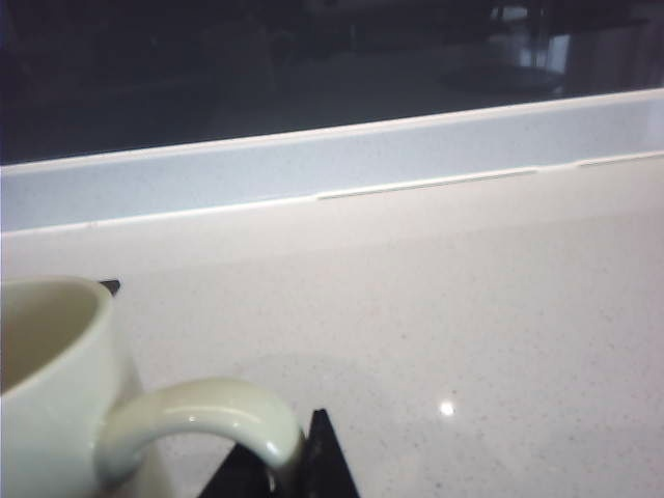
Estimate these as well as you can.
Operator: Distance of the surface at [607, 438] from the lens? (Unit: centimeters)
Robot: 17.9 cm.
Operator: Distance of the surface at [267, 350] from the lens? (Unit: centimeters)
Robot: 24.2 cm.
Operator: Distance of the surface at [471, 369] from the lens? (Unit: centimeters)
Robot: 21.7 cm.
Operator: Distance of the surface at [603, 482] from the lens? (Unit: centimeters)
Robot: 16.4 cm.
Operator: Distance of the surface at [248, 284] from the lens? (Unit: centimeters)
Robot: 30.0 cm.
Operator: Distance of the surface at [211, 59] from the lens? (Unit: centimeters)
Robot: 37.6 cm.
